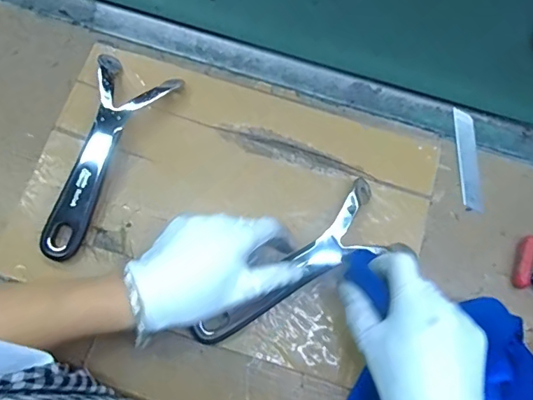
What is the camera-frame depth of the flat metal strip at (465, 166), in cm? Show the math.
Edges: (462, 110), (473, 211)
True size parallel to the image plane ~ 9.9 cm
Size in the image = sqrt((473 - 462)**2 + (211 - 110)**2) = 102 px
Focal length ~ 470 px
Depth = focal length * true size / size in the image = 470 * 9.9 / 102 = 45.6 cm
